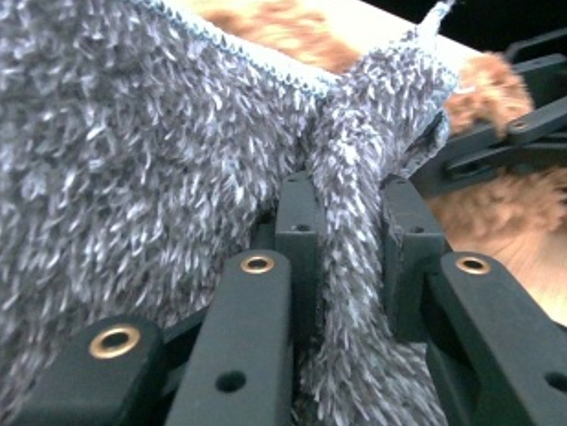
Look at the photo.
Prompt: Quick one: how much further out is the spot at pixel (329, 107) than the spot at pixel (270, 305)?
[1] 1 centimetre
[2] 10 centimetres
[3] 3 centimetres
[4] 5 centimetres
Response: 4

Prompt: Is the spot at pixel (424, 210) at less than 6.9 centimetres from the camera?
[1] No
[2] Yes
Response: 1

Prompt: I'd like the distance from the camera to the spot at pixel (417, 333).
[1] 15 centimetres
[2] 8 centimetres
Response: 2

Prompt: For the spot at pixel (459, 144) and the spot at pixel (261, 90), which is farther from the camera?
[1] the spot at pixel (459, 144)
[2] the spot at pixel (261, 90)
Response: 1

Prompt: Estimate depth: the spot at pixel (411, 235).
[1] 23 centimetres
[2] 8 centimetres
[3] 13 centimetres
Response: 2

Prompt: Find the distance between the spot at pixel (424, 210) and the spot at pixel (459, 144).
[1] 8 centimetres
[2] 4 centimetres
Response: 1

